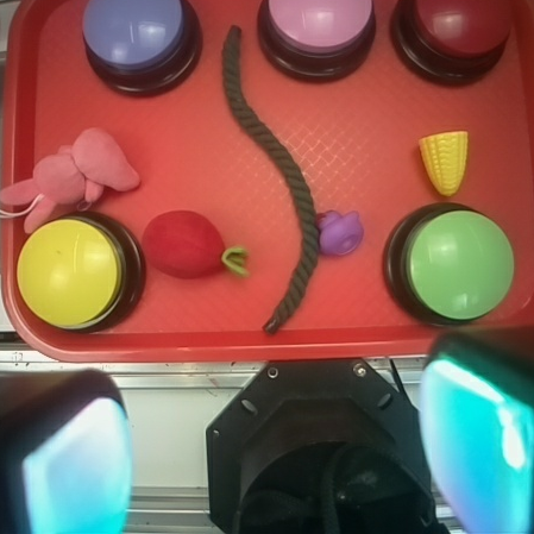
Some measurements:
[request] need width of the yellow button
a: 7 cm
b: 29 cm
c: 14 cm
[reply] a: 7 cm
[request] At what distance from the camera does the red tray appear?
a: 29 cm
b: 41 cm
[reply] a: 29 cm
